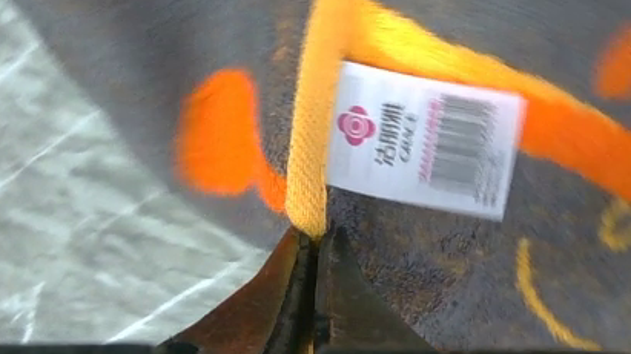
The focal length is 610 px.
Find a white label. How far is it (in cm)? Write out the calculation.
Pixel: (424, 143)
Edges: (411, 203), (434, 82)
Apparent span = sqrt((434 - 411)**2 + (203 - 82)**2) = 123 px
Physical span ~ 3.9 cm
Depth = focal length * physical span / apparent span = 610 * 3.9 / 123 = 19.3 cm
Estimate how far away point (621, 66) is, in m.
0.169
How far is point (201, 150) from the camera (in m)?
0.206
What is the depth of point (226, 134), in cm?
20.0
